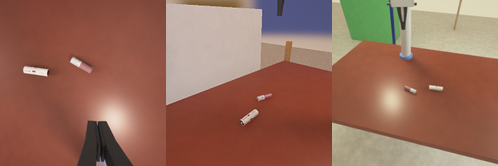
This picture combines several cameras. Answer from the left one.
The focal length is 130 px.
I want to know how far the battery at pixel 81,64 is from the camera. Measure in centimeters. No need to be exact.
Answer:
It's 37 centimetres away.
What distance is there between the spot at pixel 5,40 and the battery at pixel 81,64? Measure in centimeters. No need to be exact.
Answer:
Looks like 24 centimetres.
What depth would a depth sensor at the camera report for the spot at pixel 42,139? Measure in centimeters. No need to be exact.
Answer:
Close to 45 centimetres.
Estimate the distance that separates the spot at pixel 44,68 and the spot at pixel 29,105. Measure in centimeters. No need to be exact.
Answer:
Best guess: 13 centimetres.
